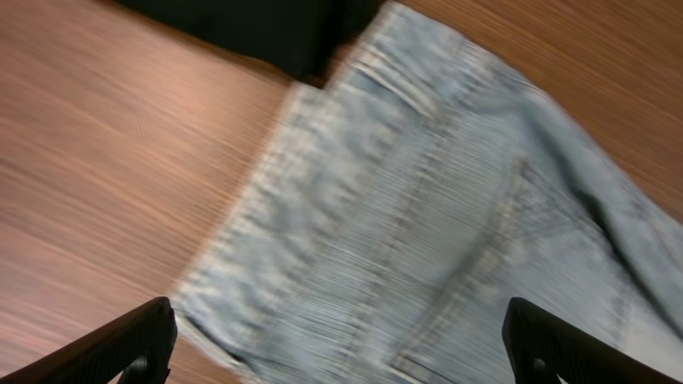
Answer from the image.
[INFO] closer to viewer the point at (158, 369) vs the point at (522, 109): The point at (158, 369).
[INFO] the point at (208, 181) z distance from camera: 18.9 cm.
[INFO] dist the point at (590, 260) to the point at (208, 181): 23.3 cm.
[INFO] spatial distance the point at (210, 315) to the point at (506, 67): 22.3 cm.
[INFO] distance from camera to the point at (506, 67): 20.6 cm.
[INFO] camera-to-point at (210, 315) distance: 18.9 cm.
